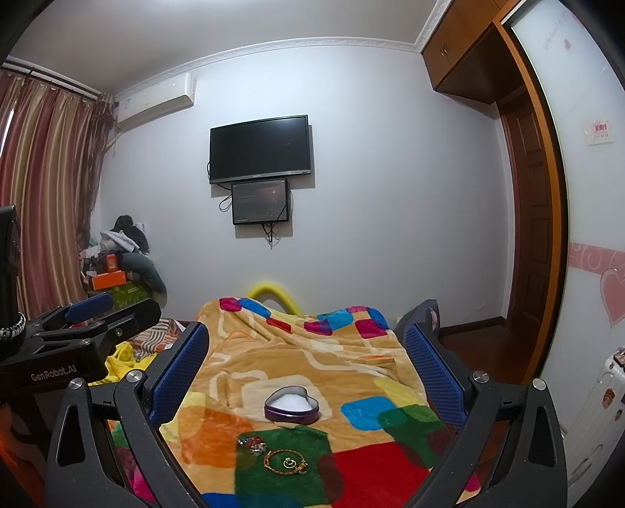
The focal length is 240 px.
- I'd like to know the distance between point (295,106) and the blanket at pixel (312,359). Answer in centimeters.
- About 166 cm apart.
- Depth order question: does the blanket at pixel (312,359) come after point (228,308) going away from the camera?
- No.
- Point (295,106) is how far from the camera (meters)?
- Point (295,106) sits about 1.51 m away.
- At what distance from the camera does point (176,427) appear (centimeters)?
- The depth is 29 cm.
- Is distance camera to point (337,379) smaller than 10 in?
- No.
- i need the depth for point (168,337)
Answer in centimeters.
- Looks like 104 cm.
